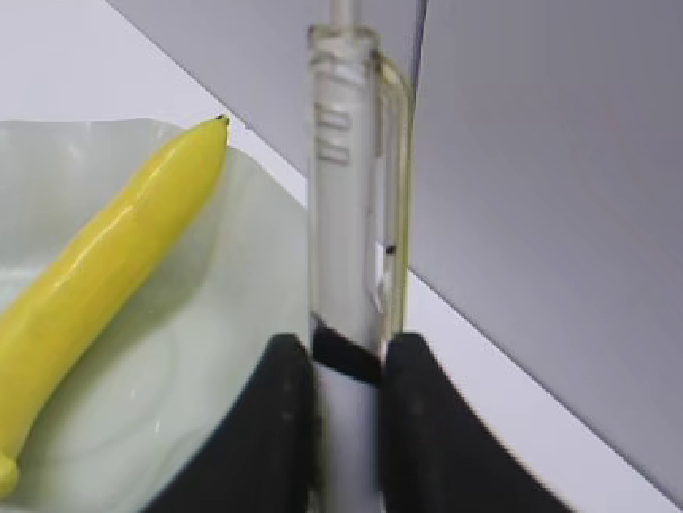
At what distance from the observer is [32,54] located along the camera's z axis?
51.8 centimetres

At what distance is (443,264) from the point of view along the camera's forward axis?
0.354 metres

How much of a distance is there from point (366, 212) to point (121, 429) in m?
0.227

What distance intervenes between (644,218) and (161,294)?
0.669 feet

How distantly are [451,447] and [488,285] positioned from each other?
25.1 centimetres

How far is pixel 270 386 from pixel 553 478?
0.728ft

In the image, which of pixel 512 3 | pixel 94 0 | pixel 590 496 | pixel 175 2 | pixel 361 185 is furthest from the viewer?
pixel 94 0

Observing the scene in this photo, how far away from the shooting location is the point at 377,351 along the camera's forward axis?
0.366 ft

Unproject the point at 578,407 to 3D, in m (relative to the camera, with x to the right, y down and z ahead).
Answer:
(0.095, 0.060, 0.312)

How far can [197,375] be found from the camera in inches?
12.70

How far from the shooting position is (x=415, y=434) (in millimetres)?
89

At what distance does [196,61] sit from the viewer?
1.637 feet

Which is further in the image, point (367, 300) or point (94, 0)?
point (94, 0)

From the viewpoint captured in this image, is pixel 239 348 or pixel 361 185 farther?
pixel 239 348

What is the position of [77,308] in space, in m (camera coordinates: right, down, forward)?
(-0.101, 0.020, 0.301)

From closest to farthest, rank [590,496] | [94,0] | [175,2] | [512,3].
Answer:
1. [512,3]
2. [590,496]
3. [175,2]
4. [94,0]

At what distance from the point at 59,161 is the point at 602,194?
0.238 meters

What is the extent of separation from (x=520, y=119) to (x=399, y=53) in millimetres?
69

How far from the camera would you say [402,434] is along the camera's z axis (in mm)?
94

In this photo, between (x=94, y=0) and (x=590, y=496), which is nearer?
(x=590, y=496)

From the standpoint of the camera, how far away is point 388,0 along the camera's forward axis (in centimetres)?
31.7

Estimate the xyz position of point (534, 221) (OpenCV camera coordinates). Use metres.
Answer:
(0.073, -0.013, 0.293)

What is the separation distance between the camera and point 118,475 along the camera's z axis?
29.0 cm
